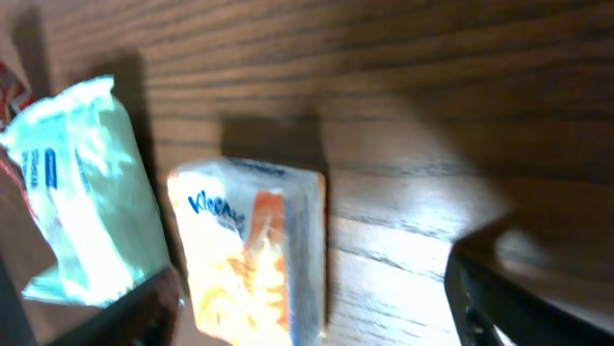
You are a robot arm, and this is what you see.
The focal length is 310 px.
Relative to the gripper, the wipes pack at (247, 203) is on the left.
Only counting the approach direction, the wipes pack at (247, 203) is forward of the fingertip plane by 0.01 meters.
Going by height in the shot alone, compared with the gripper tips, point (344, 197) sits higher.
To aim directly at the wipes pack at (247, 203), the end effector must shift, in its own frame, up.
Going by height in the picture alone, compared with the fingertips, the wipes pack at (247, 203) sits higher.
